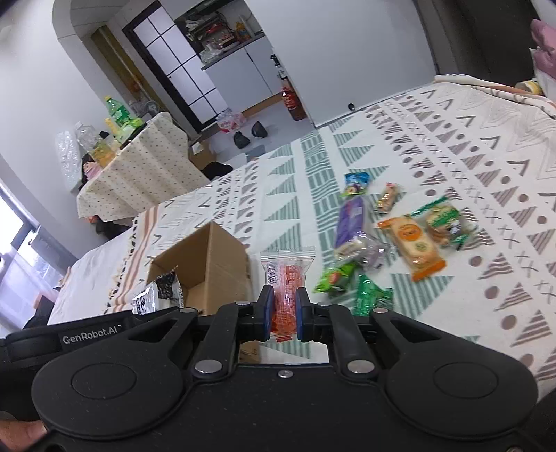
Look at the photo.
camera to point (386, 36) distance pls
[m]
1.14 m.
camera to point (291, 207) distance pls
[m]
0.49 m.
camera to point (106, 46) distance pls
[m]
2.10 m.
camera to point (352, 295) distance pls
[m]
0.30 m.
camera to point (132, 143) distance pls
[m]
0.82 m.
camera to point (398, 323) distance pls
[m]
0.08 m.
